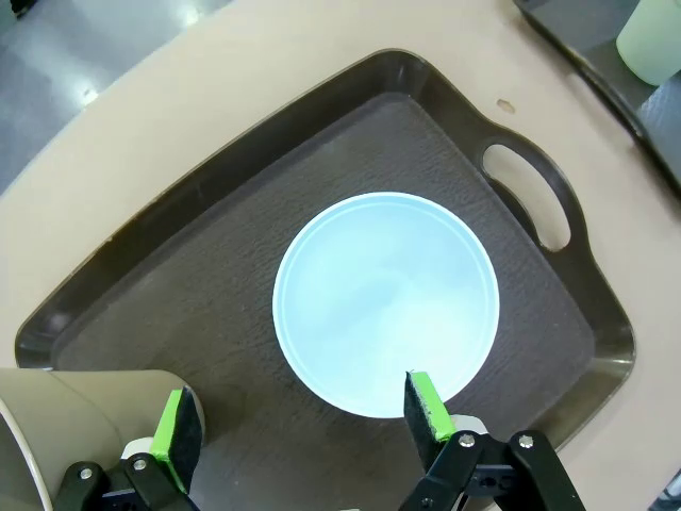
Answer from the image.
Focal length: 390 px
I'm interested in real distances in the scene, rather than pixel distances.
the spot at pixel x=397, y=113 / the spot at pixel x=389, y=334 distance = 16.5 cm
the spot at pixel x=99, y=251 / the spot at pixel x=583, y=241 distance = 32.7 cm
the spot at pixel x=5, y=360 / the spot at pixel x=304, y=378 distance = 29.2 cm
closest between the spot at pixel x=99, y=251 and the spot at pixel x=304, y=378 = the spot at pixel x=304, y=378
the spot at pixel x=590, y=391 camera range = 21.3 cm
